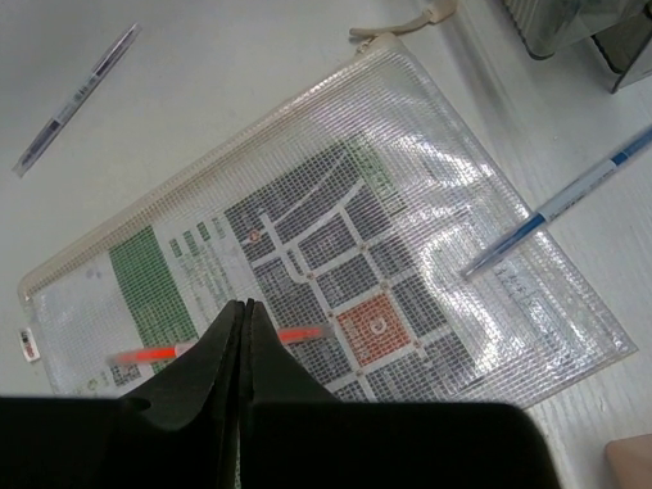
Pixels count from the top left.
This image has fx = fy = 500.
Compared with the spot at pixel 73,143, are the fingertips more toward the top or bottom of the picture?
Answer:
Bottom.
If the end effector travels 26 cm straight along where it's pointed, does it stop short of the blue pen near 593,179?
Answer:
No.
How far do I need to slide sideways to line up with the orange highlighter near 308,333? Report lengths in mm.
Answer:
right: 31
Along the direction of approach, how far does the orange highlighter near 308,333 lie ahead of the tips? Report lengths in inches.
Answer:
3
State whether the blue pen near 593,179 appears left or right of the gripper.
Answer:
right
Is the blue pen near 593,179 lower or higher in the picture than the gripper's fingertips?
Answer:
Higher.
